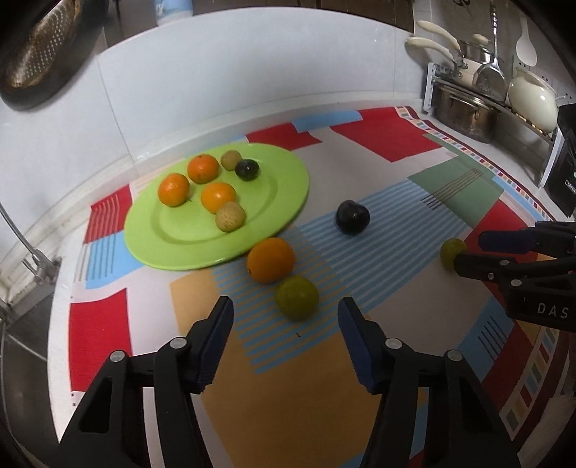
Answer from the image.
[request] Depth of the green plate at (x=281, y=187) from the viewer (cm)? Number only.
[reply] 22.4
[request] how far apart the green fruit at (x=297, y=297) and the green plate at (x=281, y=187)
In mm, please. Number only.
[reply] 130
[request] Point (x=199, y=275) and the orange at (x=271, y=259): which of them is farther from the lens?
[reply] point (x=199, y=275)
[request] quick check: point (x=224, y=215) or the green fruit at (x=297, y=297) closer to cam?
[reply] green fruit at (x=297, y=297)
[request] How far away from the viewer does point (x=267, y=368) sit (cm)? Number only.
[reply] 12.3
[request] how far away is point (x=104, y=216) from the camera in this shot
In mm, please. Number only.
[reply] 243
